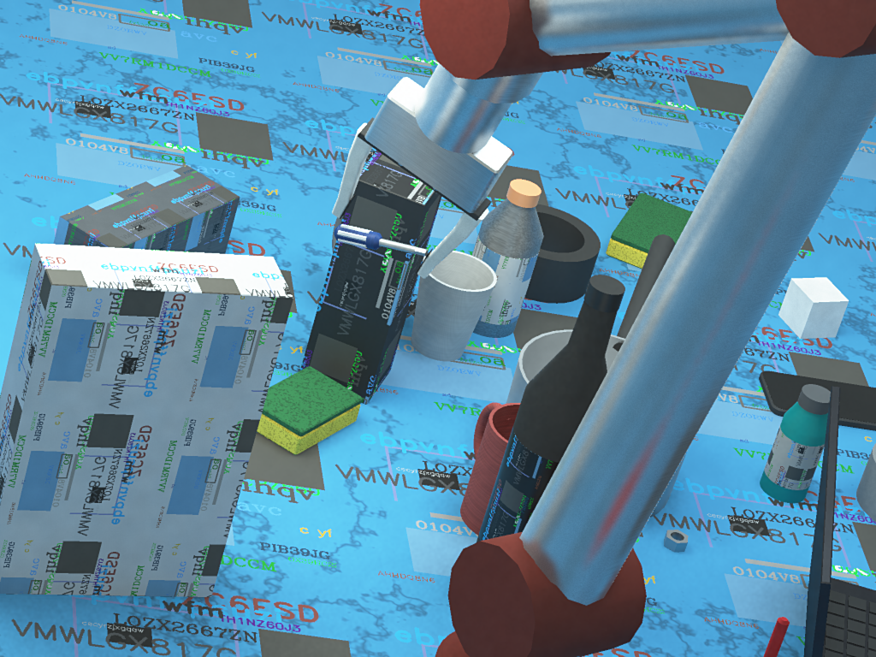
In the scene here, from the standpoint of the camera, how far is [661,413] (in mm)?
2576

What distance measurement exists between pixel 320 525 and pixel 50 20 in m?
0.883

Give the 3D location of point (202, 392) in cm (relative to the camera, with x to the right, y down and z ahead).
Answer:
(-18.3, 5.0, 271.0)

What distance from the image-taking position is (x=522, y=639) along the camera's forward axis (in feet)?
8.824

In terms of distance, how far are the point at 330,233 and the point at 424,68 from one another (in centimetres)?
41.9

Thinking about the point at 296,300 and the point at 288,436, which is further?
the point at 296,300

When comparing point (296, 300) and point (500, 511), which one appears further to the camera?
point (296, 300)

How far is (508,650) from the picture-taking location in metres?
2.705

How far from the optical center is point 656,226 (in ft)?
11.579

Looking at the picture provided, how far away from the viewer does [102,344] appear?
265.5 cm

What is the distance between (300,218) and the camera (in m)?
3.407

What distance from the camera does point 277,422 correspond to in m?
3.040

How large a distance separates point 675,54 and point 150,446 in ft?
4.552

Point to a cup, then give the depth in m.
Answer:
(451,305), 3.203 m

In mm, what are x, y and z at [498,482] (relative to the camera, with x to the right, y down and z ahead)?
(50, 128, 2900)

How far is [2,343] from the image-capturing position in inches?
121.09

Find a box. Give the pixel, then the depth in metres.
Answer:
(371, 280), 3.086 metres

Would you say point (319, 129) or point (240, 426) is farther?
point (319, 129)

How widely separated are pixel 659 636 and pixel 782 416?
431mm
